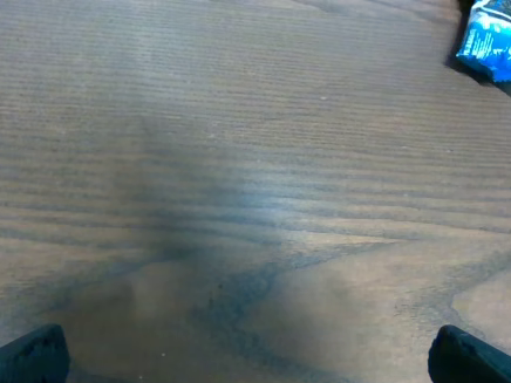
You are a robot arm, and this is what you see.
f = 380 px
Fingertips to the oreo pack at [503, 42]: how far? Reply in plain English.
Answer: Distance from the fingertips to the oreo pack at [503, 42]: 0.293m.
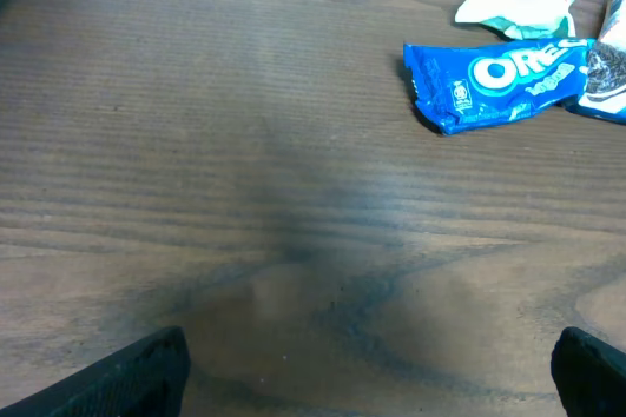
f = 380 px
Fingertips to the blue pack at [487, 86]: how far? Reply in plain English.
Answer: Distance from the fingertips to the blue pack at [487, 86]: 0.175m.
